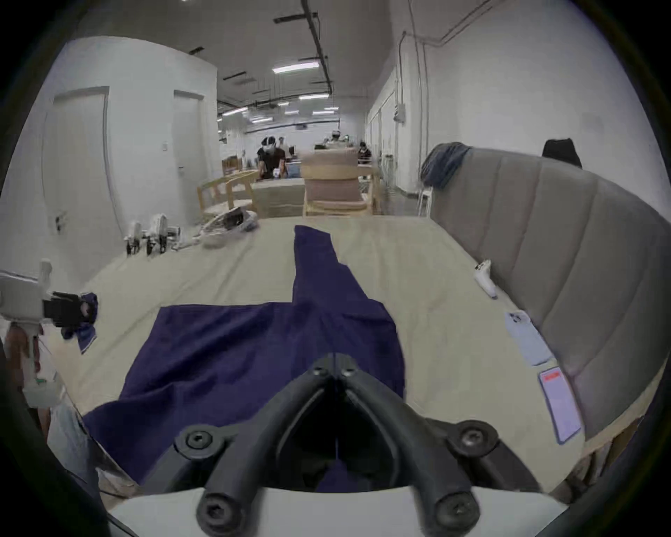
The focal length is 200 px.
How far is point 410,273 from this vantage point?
1.717 feet

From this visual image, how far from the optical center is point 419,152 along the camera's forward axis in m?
2.92

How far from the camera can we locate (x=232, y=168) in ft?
17.93

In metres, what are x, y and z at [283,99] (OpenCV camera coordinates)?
(-1.917, -6.313, 5.448)

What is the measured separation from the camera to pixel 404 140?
314.8 centimetres

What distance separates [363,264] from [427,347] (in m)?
0.31

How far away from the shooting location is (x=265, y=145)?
2.75m

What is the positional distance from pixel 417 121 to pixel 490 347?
374.2cm

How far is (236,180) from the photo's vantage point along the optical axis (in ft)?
4.25

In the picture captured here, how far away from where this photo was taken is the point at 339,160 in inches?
43.55

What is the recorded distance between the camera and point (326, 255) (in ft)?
1.96

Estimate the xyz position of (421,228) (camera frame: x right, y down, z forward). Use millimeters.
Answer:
(378, -180, 815)

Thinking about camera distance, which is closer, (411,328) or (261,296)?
(411,328)

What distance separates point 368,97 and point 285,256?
312.96 inches

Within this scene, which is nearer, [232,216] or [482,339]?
[482,339]

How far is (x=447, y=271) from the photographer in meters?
0.52

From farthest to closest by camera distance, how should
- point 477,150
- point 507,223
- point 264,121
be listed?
point 264,121 > point 477,150 > point 507,223

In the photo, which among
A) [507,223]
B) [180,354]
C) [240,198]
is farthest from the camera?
[240,198]

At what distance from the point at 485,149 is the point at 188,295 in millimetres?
1011

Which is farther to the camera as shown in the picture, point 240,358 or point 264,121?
point 264,121

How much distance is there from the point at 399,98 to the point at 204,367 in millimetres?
4741

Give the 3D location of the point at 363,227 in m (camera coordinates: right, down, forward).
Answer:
(0.118, -0.175, 0.823)

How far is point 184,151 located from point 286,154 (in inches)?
70.67
